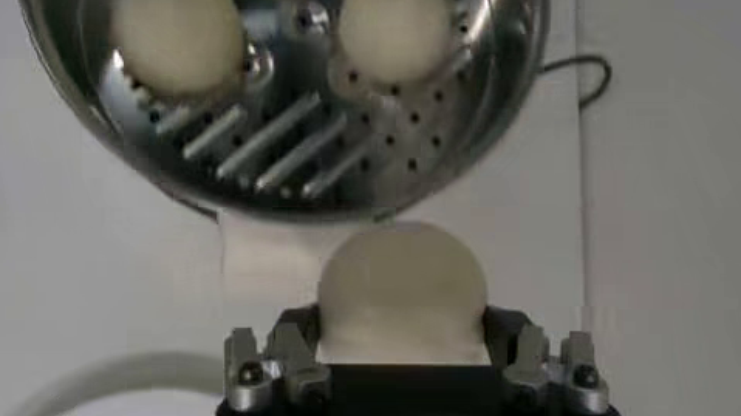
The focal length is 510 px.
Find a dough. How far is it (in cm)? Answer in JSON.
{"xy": [177, 31], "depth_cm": 28.9}
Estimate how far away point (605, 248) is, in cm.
50.5
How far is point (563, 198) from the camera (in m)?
0.53
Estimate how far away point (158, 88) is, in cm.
31.6
